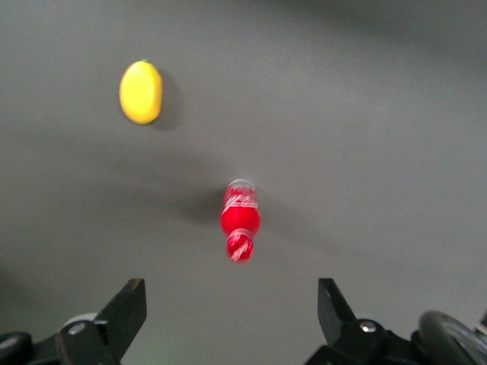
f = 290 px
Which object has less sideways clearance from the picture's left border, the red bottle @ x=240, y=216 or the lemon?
the lemon
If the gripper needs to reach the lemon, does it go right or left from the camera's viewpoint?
left
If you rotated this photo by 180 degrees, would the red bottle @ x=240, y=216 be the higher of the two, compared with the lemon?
yes
